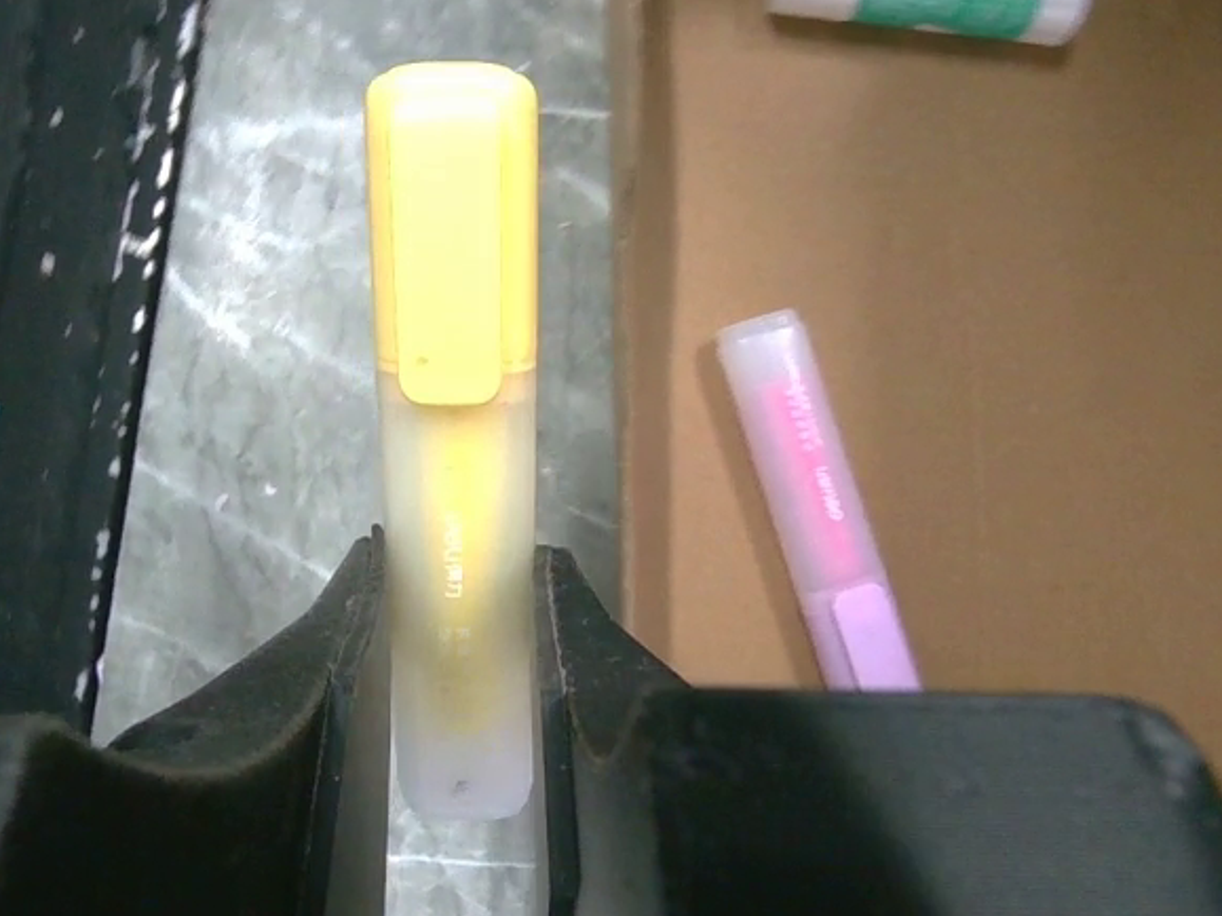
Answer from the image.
required jaw opening for the yellow highlighter seen at x=448, y=110 ... 22 millimetres
the yellow highlighter seen at x=448, y=110 end-to-end length ... 116 millimetres
sensor-to-cardboard seen at x=1064, y=233 distance ... 253 millimetres
the pink highlighter seen at x=828, y=554 z-depth ... 233 millimetres
